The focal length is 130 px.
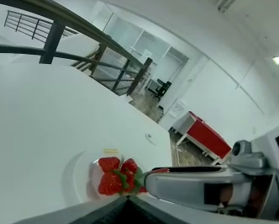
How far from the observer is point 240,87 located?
3011mm

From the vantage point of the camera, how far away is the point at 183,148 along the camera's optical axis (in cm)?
287.1

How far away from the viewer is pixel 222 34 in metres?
2.801

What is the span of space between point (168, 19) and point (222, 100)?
98.33 inches

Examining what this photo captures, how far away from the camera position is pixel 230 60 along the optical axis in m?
2.917

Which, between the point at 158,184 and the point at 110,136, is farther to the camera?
the point at 110,136

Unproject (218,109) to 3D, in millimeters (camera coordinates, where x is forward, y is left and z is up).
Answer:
(3237, -2170, 136)

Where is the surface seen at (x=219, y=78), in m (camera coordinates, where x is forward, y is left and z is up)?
(3.099, -2.099, 0.922)

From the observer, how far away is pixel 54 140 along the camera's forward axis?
0.185 metres

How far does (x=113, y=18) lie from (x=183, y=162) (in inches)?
221.32

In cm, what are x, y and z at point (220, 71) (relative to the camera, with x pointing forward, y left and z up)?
(306.3, -211.0, 109.4)

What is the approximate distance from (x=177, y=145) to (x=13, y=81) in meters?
2.974

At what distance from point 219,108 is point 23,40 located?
21.506ft

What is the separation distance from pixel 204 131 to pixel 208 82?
1.392 meters

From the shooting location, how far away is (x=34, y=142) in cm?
15.6

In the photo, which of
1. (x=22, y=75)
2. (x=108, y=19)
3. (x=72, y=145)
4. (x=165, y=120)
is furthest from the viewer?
(x=108, y=19)

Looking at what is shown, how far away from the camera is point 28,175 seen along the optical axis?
110 mm

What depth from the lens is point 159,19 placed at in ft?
9.856

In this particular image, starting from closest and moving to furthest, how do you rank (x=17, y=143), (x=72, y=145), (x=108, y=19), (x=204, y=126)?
1. (x=17, y=143)
2. (x=72, y=145)
3. (x=204, y=126)
4. (x=108, y=19)

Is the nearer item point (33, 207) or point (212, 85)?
point (33, 207)

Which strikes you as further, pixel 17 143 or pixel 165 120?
pixel 165 120

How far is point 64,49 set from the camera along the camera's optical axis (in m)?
2.308

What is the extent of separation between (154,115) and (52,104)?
143.27 inches
